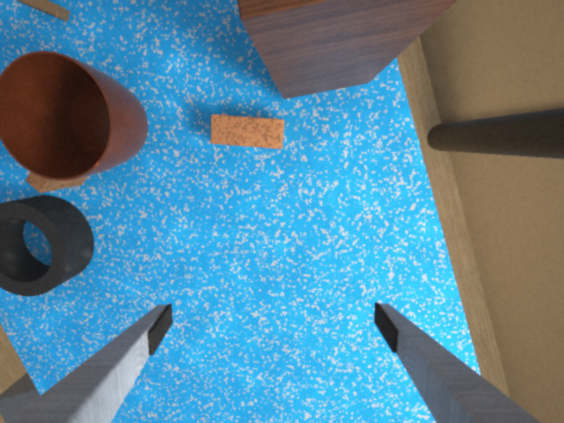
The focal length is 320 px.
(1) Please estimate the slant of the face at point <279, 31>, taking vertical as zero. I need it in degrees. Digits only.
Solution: 0
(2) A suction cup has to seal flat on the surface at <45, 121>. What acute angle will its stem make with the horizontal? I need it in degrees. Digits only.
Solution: 9
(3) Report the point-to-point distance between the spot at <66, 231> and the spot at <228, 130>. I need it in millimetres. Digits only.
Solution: 216
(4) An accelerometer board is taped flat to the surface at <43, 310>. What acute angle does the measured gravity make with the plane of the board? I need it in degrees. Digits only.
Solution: 90
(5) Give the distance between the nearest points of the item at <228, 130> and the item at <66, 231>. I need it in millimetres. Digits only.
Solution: 191
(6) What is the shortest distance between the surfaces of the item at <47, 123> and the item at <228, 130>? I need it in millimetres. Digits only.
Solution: 74
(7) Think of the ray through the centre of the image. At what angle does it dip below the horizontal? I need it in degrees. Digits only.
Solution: 77
